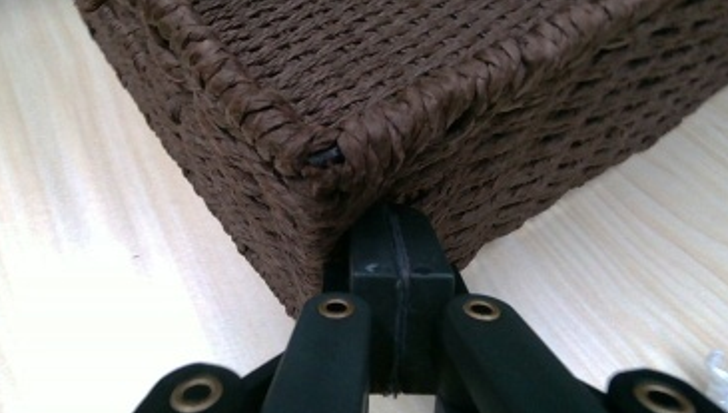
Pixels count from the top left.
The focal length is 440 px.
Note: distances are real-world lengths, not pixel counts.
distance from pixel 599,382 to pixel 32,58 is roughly 32.5 centimeters
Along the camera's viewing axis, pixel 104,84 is 22.9 centimeters out.
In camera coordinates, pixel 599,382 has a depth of 16.9 centimeters.
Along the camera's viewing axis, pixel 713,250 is 20.4 centimeters out.
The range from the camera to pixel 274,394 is 5.4 centimeters.
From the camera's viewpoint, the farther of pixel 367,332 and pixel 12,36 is pixel 12,36.
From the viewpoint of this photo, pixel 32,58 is 23.7 centimeters away.
